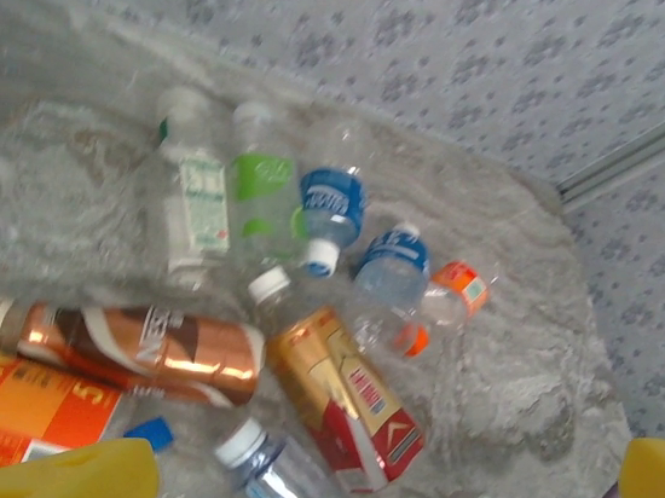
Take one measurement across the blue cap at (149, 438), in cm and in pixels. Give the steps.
Actual size ≈ 1.9 cm
Edge pixels: (142, 424), (156, 452)
Size in the image = √((156 - 142)² + (452 - 424)²) = 31 px
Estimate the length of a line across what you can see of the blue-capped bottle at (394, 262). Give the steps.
Actual size ≈ 6.2 cm
Edge pixels: (367, 252), (428, 276)
Size in the image = √((428 - 367)² + (276 - 252)²) = 66 px
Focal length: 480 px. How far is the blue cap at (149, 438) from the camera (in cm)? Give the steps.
Depth = focal length × actual size / size in the image = 480 × 1.9 / 31 = 29.4 cm
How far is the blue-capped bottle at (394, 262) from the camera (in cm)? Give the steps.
Depth = focal length × actual size / size in the image = 480 × 6.2 / 66 = 45.1 cm
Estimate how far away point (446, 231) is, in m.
0.587
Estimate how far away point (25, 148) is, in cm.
33.1
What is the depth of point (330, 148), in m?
0.463
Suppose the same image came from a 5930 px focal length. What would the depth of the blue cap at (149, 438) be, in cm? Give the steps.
Depth = focal length × actual size / size in the image = 5930 × 1.9 / 31 = 363.5 cm
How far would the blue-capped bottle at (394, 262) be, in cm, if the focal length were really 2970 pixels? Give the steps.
Depth = focal length × actual size / size in the image = 2970 × 6.2 / 66 = 279.0 cm
